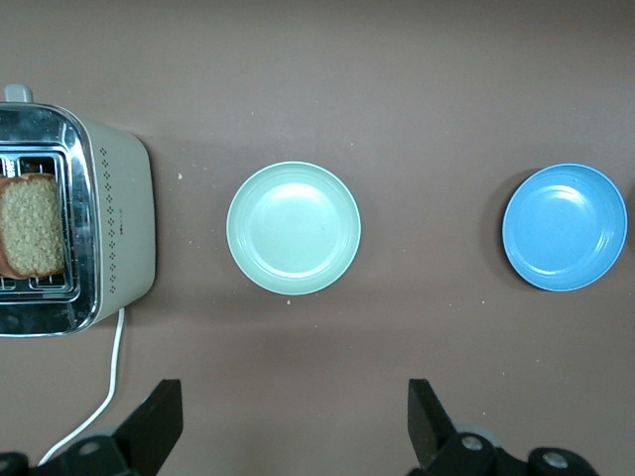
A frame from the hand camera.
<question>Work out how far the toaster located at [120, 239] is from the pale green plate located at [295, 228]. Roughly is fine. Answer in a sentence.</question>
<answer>The distance separating the toaster located at [120, 239] and the pale green plate located at [295, 228] is roughly 239 mm.</answer>
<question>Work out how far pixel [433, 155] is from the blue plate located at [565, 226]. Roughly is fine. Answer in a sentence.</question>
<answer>The distance separating pixel [433, 155] and the blue plate located at [565, 226] is roughly 242 mm.</answer>
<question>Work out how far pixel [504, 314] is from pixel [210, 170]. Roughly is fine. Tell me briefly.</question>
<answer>The distance separating pixel [504, 314] and pixel [210, 170] is roughly 521 mm.</answer>
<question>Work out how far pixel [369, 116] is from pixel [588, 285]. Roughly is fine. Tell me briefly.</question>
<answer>The distance separating pixel [369, 116] and pixel [588, 285] is roughly 451 mm.</answer>
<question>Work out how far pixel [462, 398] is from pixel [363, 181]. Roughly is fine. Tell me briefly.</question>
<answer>The distance separating pixel [462, 398] and pixel [363, 181] is roughly 395 mm.</answer>
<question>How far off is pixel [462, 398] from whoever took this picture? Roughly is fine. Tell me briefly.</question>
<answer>The camera is separated from pixel [462, 398] by 638 mm.</answer>
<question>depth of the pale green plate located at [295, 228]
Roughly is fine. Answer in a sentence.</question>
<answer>Measured from the camera, the pale green plate located at [295, 228] is 588 mm away.</answer>
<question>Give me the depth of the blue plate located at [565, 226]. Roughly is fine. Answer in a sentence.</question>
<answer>The distance from the camera to the blue plate located at [565, 226] is 606 mm.</answer>
